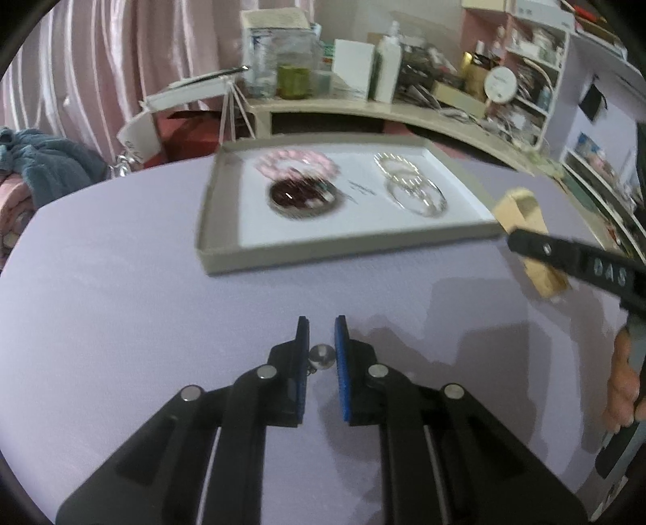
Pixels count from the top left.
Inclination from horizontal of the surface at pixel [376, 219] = 2°
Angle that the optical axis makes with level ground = 49°
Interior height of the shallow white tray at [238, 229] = 2.4 cm
